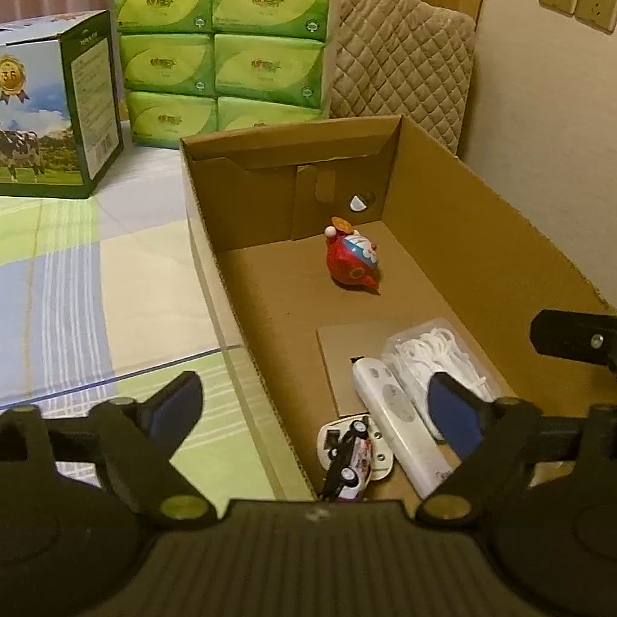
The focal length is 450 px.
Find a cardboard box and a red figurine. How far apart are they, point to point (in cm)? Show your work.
Cardboard box: at (460, 256), depth ≈ 37.4 cm
Red figurine: at (353, 261), depth ≈ 38.4 cm
Offset across the image ≈ 9.3 cm
Depth offset = 38.4 − 37.4 = 1.0 cm
Straight-line distance = √(offset across the image² + depth offset²) = √(9.3² + 1.0²) = 9.4 cm
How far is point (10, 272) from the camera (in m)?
0.381
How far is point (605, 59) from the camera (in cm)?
57.9
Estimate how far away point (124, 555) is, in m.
0.047
